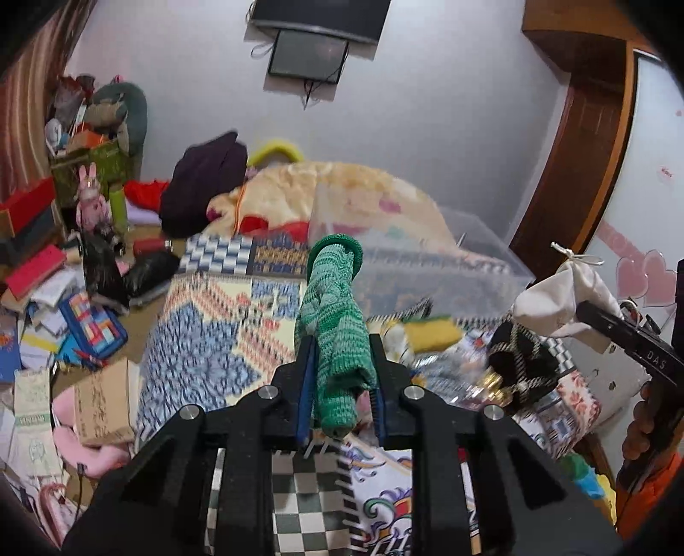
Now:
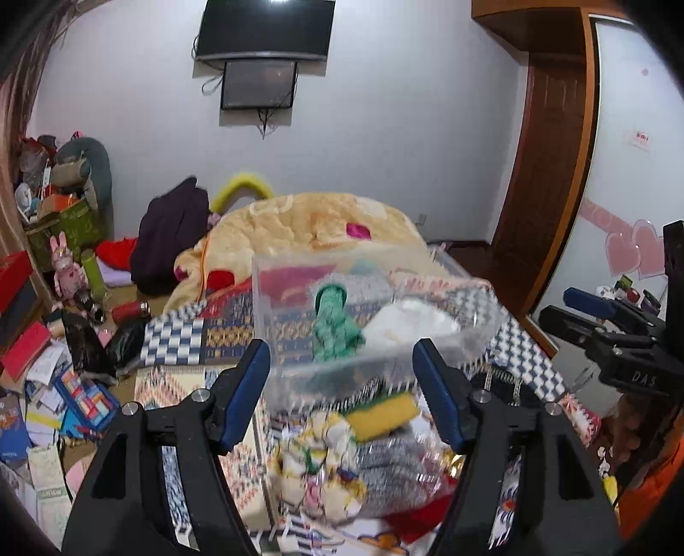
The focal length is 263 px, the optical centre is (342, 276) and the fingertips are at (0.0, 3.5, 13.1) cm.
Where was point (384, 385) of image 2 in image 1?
[430, 309]
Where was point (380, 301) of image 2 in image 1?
[419, 254]
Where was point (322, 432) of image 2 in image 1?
[380, 335]
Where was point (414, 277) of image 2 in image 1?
[444, 247]
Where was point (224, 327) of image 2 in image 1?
[274, 247]
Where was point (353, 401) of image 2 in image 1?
[404, 315]
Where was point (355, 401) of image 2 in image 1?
[406, 316]
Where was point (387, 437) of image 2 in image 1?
[436, 353]
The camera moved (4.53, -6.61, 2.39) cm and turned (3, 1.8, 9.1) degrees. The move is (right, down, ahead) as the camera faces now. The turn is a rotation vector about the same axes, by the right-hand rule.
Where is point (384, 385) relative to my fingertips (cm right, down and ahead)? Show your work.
Match in image 1: (430, 309)
Lens distortion: too large to triangulate
Depth by eye ≈ 22.2 cm
Right of the camera ≈ 3.8 cm
Down from the camera ≈ 9.9 cm
From the fingertips = (right, down, depth) - fingertips = (3.8, 9.9, 22.2) - (0.0, 3.5, 13.1) = (3.8, 6.4, 9.1) cm
Would the fingertips close on that exact spot? no
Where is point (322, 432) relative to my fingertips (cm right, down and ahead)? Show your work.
Match in image 1: (380, 335)
Lens distortion: too large to triangulate
Depth by eye ≈ 17.3 cm
Right of the camera ≈ -1.5 cm
Down from the camera ≈ 11.8 cm
From the fingertips = (right, down, depth) - fingertips = (-1.5, 11.8, 17.3) - (0.0, 3.5, 13.1) = (-1.5, 8.3, 4.2) cm
Would the fingertips close on that exact spot? no
